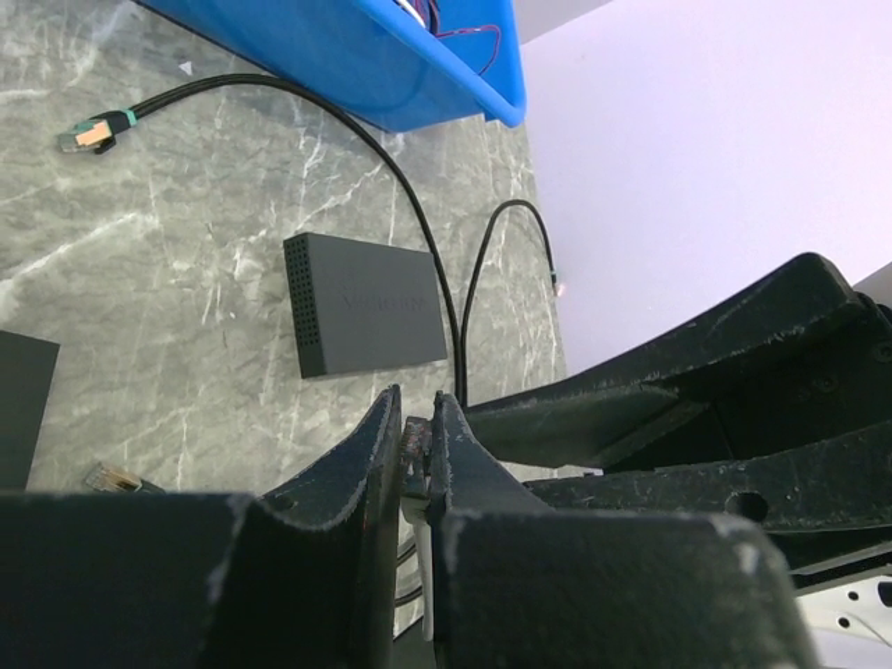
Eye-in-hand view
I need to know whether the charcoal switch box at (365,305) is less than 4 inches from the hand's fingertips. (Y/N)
N
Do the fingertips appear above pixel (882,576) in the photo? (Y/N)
Y
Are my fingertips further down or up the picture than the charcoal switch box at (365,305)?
down
